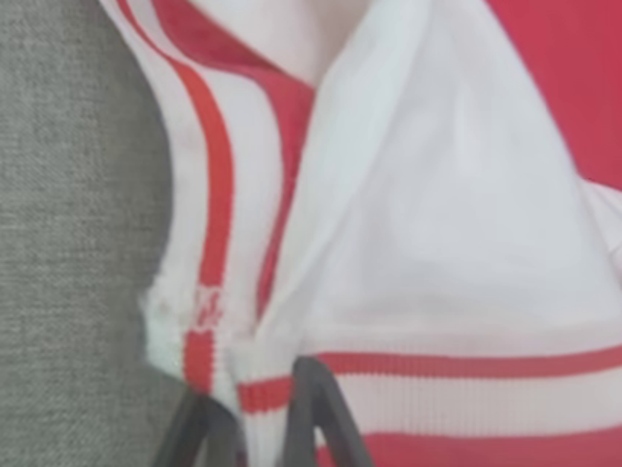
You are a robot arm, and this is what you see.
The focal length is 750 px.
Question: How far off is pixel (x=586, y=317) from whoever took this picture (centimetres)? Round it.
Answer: 12 cm

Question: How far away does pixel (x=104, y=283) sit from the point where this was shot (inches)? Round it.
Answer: 6 in

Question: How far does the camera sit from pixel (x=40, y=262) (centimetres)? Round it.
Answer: 15 cm

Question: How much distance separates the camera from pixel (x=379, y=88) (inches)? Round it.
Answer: 5 in

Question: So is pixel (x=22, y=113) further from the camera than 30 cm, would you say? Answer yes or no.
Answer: no

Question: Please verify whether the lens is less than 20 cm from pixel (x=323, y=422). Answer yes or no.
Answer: yes

